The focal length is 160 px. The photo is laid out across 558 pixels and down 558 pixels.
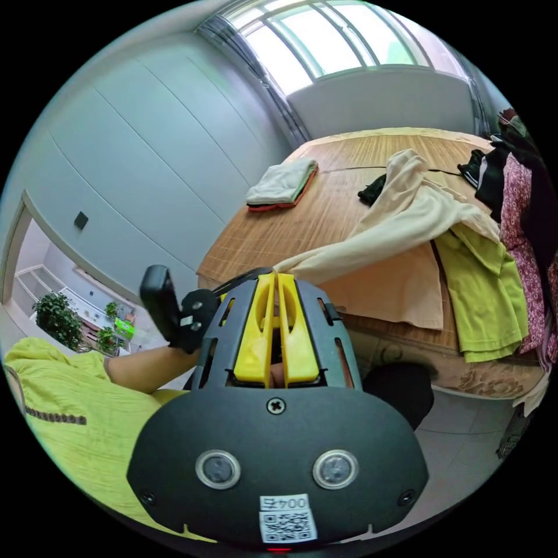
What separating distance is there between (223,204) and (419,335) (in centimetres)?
159.7

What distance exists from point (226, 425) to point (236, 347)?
3.5cm

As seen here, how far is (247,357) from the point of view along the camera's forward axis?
0.217 feet

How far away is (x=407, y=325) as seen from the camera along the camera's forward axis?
0.263 m

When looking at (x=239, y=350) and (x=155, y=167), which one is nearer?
(x=239, y=350)

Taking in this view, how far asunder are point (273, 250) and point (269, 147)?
1.762 meters

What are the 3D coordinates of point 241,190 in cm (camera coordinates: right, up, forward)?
(-37.8, 92.1, 144.9)

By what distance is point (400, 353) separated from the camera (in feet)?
0.840

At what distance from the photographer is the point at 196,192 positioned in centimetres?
112.5

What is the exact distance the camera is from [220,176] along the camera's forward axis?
123.1 centimetres

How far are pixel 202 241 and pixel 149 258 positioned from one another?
0.471 m

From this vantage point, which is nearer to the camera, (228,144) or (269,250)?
(269,250)

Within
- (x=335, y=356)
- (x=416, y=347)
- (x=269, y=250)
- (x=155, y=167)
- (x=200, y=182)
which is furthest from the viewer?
(x=200, y=182)

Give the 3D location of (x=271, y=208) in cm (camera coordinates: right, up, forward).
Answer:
(-3.6, 34.8, 71.0)

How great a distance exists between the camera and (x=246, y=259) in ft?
1.988

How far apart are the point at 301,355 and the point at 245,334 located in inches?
1.12

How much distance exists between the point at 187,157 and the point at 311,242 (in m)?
1.286

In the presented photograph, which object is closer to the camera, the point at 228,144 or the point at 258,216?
the point at 258,216

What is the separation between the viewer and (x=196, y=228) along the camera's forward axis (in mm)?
1218

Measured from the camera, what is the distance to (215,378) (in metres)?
0.057

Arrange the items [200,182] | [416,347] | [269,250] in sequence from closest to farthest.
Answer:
[416,347] → [269,250] → [200,182]

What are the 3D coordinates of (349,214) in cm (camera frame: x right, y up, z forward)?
(23.5, 23.5, 49.4)

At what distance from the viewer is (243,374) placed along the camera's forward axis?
0.060 metres
